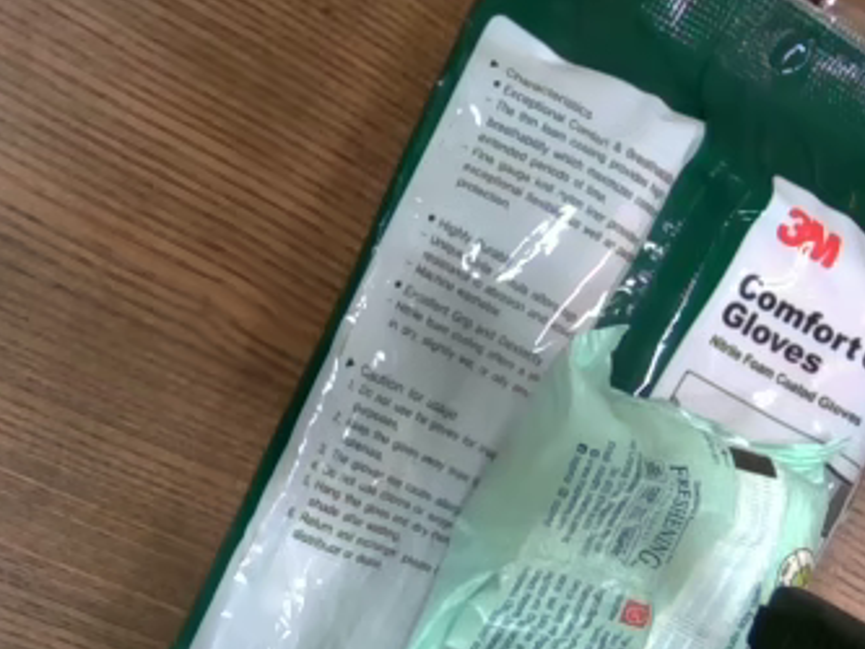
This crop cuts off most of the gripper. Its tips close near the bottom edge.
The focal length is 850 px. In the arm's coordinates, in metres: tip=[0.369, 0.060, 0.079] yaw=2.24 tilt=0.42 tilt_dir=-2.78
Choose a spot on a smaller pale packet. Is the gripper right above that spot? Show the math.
Smaller pale packet: pixel (640, 523)
Where the gripper would land: (264, 471)
Gap right in the picture ≈ 0.064 m
Gap up in the picture ≈ -0.001 m
Picture right, in the arm's axes = (cos(yaw), sin(yaw)) = (cos(2.24), sin(2.24)) = (-0.620, 0.784)
Picture up, in the arm's axes = (-sin(yaw), cos(yaw)) = (-0.784, -0.620)
Move = gap right × picture right + gap up × picture up = 0.064 × (-0.620, 0.784) + (-0.001) × (-0.784, -0.620) = (-0.039, 0.051) m
New position = tip + move = (0.369, 0.060) + (-0.039, 0.051) = (0.330, 0.111) m
Distance to move = √((-0.039)² + 0.051²) = 0.064 m
Lined up (within 0.02 m)? 0.064 ≥ 0.02, so no
